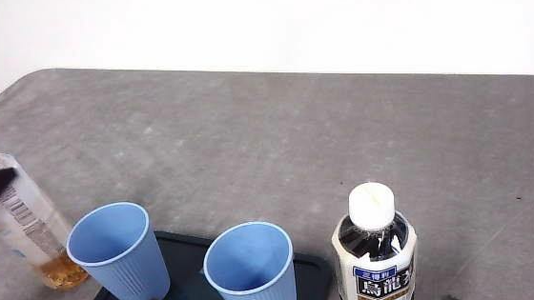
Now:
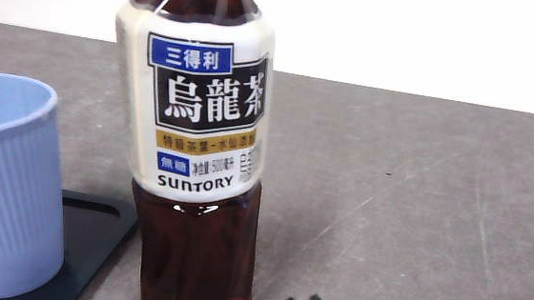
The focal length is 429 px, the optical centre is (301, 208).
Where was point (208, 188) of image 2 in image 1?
out of view
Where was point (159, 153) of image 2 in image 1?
out of view
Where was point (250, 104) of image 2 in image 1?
[406, 280]
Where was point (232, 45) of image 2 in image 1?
[395, 266]
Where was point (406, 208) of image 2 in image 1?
[533, 237]
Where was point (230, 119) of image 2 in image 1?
[395, 289]
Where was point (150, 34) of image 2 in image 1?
[354, 266]
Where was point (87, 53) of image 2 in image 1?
[259, 95]
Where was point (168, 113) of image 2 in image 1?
[363, 291]
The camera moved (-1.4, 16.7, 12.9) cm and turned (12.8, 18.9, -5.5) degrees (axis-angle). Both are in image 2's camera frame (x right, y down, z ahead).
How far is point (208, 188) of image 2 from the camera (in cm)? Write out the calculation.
Match in image 1: out of view, so can't triangulate
Estimated depth: about 18.4 cm
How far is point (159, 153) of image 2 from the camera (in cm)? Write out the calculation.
Match in image 1: out of view, so can't triangulate
Estimated depth: about 17.6 cm
